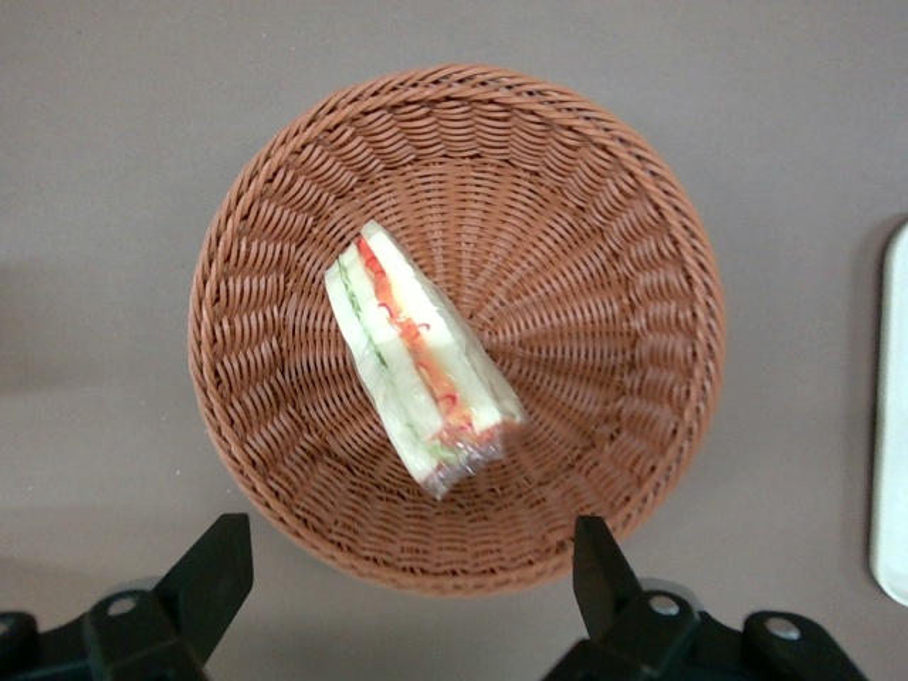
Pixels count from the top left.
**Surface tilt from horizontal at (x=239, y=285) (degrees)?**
About 62 deg

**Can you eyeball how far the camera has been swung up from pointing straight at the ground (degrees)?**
About 8 deg

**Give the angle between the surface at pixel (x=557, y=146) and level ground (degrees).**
About 67 deg

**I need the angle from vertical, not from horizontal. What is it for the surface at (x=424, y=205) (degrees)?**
About 88 deg

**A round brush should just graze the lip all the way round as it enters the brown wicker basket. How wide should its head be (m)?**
About 0.27 m

